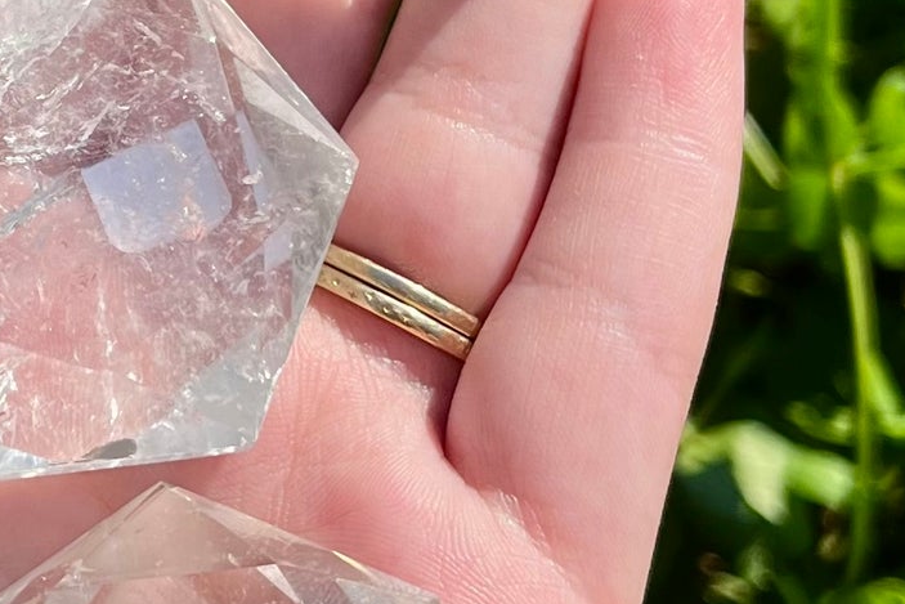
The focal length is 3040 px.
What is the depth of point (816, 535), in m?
0.313
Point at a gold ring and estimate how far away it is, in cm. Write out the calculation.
Pixel: (398, 303)
Edge pixels: (325, 262), (474, 340)
Apparent size = sqrt((474 - 325)**2 + (340 - 262)**2) = 168 px
Physical size ~ 1.4 cm
Distance = focal length * physical size / apparent size = 3040 * 1.4 / 168 = 25.3 cm
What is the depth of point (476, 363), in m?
0.257
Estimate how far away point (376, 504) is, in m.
0.256
